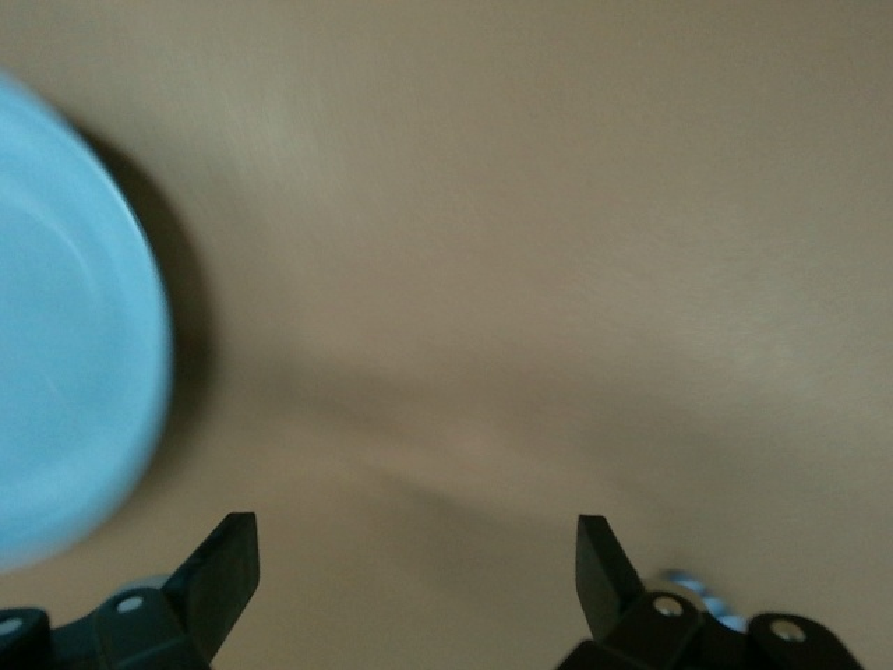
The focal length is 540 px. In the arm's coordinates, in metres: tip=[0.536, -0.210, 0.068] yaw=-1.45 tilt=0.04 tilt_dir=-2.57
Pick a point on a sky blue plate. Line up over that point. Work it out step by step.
Sky blue plate: pixel (85, 321)
Where the gripper would land: (424, 461)
Gap right in the picture: about -0.139 m
Gap up in the picture: about 0.066 m
Picture right, in the arm's axes = (cos(yaw), sin(yaw)) = (cos(-1.45), sin(-1.45)) = (0.121, -0.993)
Picture up, in the arm's axes = (-sin(yaw), cos(yaw)) = (0.993, 0.121)
Move = gap right * picture right + gap up * picture up = -0.139 * (0.121, -0.993) + 0.066 * (0.993, 0.121) = (0.049, 0.146) m
Goal = tip + move = (0.536, -0.210) + (0.049, 0.146) = (0.585, -0.064) m
Distance to move = sqrt(0.049^2 + 0.146^2) = 0.154 m
Lined up to begin with (within 0.02 m)? 0.154 >= 0.02, so no
